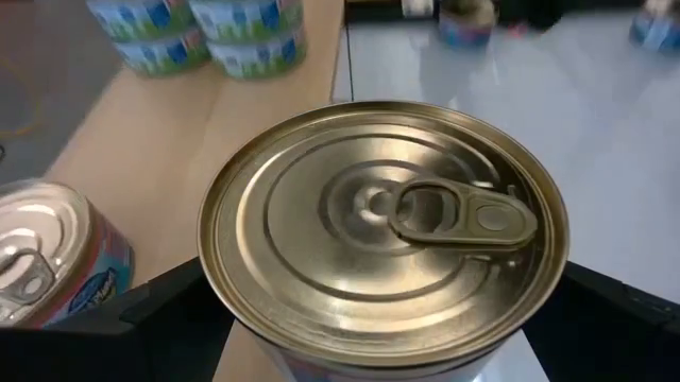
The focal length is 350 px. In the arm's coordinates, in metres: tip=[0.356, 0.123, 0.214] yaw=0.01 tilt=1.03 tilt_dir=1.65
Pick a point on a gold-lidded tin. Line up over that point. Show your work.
Gold-lidded tin: pixel (351, 272)
Spot straight below the gripper: (374, 254)
Error right in the image ~ -0.005 m
Error up in the image ~ -0.019 m
Image right, in the arm's axes = (cos(yaw), sin(yaw)) = (cos(0.01), sin(0.01)) = (1.000, 0.010)
Image up, in the arm's axes = (-sin(yaw), cos(yaw)) = (-0.010, 1.000)
Move = error right * image right + error up * image up = -0.005 * (1.000, 0.010) + (-0.019) * (-0.010, 1.000) = (-0.005, -0.019) m
Goal = tip + move = (0.356, 0.123) + (-0.005, -0.019) = (0.351, 0.104) m
Distance to move = sqrt((-0.005)**2 + (-0.019)**2) = 0.01965 m
Lined up before the move (within 0.02 m)? 0.01965 < 0.02, so yes
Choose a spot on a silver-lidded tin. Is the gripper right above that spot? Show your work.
Silver-lidded tin: pixel (65, 250)
Spot straight below the gripper: (374, 254)
Error right in the image ~ -0.139 m
Error up in the image ~ 0.022 m
Image right, in the arm's axes = (cos(yaw), sin(yaw)) = (cos(0.01), sin(0.01)) = (1.000, 0.010)
Image up, in the arm's axes = (-sin(yaw), cos(yaw)) = (-0.010, 1.000)
Move = error right * image right + error up * image up = -0.139 * (1.000, 0.010) + 0.022 * (-0.010, 1.000) = (-0.139, 0.021) m
Goal = tip + move = (0.356, 0.123) + (-0.139, 0.021) = (0.217, 0.144) m
Distance to move = sqrt((-0.139)**2 + 0.021**2) = 0.141 m
Lined up (within 0.02 m)? 0.141 >= 0.02, so no
